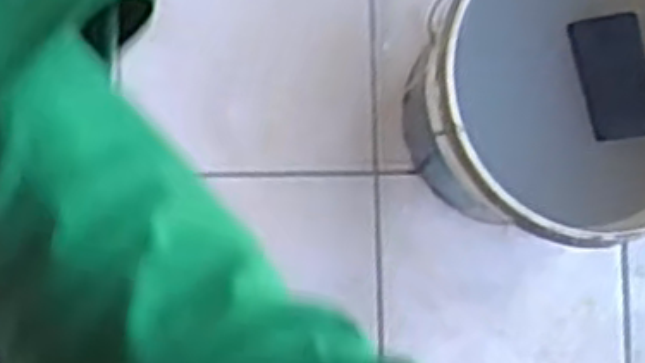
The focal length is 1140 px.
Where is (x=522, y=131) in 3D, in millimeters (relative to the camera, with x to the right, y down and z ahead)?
(202, -50, 1157)

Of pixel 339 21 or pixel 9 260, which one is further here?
pixel 339 21

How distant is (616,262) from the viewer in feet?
4.579

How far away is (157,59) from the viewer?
4.551ft

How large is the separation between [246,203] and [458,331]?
304mm

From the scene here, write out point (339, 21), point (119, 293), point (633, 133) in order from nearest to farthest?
point (119, 293) < point (633, 133) < point (339, 21)

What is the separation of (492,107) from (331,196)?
0.968 ft

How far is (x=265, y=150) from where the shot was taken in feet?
4.562

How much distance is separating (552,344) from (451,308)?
138 mm

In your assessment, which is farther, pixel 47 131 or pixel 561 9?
pixel 561 9

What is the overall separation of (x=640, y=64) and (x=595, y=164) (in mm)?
118

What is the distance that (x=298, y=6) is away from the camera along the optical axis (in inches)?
54.59

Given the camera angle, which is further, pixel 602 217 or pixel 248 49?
pixel 248 49

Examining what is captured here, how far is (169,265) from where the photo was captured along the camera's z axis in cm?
32.4

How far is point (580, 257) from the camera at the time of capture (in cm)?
140.7

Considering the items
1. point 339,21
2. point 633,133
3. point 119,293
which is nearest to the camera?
point 119,293

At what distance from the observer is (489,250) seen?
1.398m

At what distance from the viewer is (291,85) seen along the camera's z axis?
139.0 centimetres

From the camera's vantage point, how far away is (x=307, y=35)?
1388mm

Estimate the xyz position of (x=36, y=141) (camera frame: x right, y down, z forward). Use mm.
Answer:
(-83, -11, 328)

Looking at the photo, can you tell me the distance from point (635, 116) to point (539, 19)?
0.454 ft

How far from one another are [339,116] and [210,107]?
0.522 ft

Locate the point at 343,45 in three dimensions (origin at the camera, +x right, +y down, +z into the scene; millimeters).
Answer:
(25, -165, 1383)
